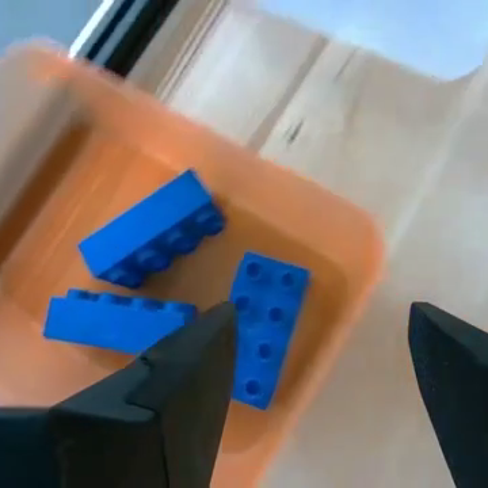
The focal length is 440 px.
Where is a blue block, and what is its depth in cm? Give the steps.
Location: (105, 320)
Endpoints: (115, 350), (123, 296)
Span in pixels = √((123 − 115)² + (350 − 296)²) = 55 px
Actual span ≈ 2.4 cm
Distance from the camera = focal length × actual span ÷ span in pixels = 440 × 2.4 ÷ 55 = 19.2 cm
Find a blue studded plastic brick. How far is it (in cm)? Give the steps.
Location: (156, 232)
Endpoints: (94, 274), (210, 196)
Span in pixels = √((210 − 94)² + (274 − 196)²) = 140 px
Actual span ≈ 6.2 cm
Distance from the camera = focal length × actual span ÷ span in pixels = 440 × 6.2 ÷ 140 = 19.5 cm
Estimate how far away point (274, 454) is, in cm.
20.1
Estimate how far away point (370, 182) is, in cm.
22.3
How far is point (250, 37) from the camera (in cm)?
24.9
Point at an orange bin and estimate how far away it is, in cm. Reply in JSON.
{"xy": [57, 147], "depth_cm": 23.6}
